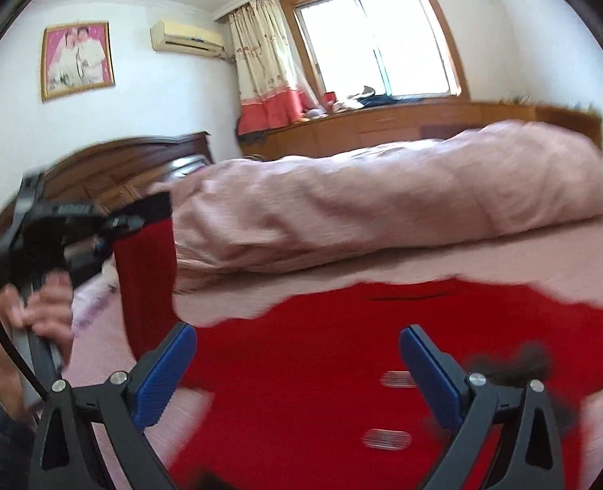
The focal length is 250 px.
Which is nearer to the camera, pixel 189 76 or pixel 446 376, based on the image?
pixel 446 376

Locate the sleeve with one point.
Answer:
(146,286)

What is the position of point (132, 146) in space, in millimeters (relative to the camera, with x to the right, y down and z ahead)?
(-1067, -639, 1213)

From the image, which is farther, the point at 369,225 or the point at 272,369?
the point at 369,225

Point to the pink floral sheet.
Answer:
(529, 254)

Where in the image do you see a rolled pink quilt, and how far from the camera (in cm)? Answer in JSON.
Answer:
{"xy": [388, 205], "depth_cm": 37.5}

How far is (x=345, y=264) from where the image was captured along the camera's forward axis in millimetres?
442

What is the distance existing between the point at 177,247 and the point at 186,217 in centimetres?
7.6

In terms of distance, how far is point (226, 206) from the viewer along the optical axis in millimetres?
509

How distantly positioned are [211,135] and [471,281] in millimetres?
2225

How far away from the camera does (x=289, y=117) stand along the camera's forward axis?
2.077m

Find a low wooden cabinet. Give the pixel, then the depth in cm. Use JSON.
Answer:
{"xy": [388, 121], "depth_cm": 175.7}

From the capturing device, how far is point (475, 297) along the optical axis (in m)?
0.266

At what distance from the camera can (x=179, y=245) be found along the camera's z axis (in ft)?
1.719

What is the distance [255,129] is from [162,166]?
108.5 centimetres

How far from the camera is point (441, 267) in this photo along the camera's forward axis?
35.7cm

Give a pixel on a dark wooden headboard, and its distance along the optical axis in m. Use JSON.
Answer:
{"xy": [106, 169], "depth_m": 1.051}

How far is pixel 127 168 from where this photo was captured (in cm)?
119.3

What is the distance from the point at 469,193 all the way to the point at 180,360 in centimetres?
44.0

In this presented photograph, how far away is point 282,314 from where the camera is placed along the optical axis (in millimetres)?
355

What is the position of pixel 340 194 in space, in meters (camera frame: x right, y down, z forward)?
(0.065, -0.084, 0.397)

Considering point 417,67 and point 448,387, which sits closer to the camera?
point 448,387

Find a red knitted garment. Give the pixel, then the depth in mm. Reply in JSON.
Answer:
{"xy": [327, 334], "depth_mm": 305}
